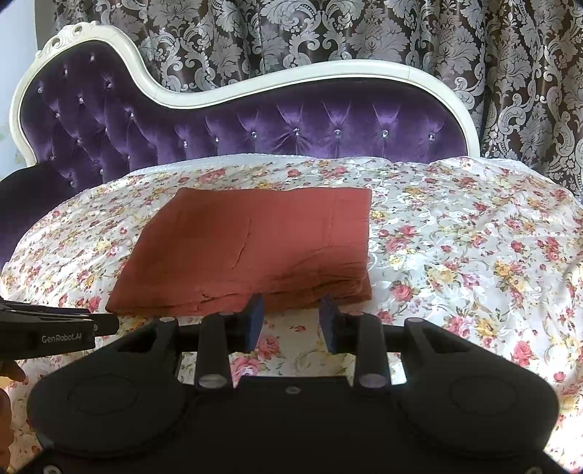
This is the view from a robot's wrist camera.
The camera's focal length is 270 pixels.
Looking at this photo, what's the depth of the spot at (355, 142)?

~55.1 centimetres

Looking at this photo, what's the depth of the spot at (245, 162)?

~58.4 centimetres

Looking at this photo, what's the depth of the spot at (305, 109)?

~54.0 centimetres

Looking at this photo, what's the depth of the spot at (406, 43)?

~44.8 centimetres

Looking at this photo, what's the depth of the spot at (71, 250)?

~41.1 centimetres

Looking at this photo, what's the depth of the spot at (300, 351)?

~24.1 centimetres

